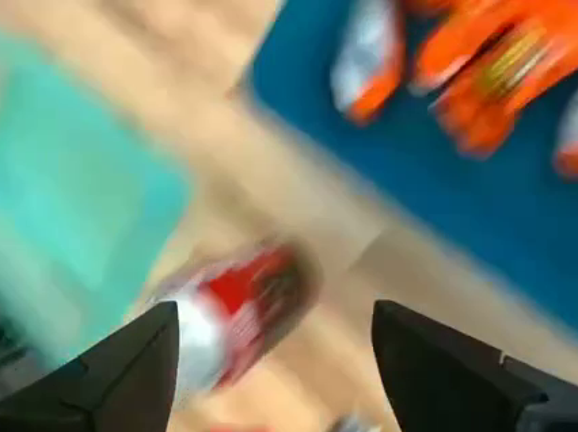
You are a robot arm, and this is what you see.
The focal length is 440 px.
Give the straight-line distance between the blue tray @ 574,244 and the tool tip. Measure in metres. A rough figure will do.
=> around 0.21 m
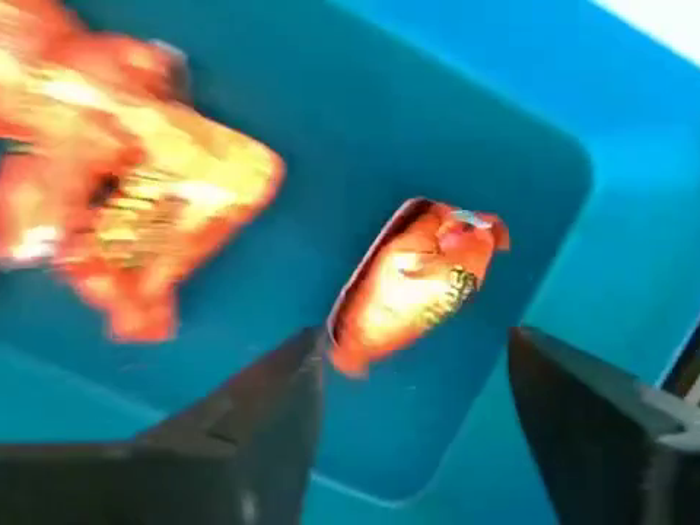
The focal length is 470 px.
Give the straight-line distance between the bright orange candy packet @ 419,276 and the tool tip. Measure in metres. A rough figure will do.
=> around 0.05 m
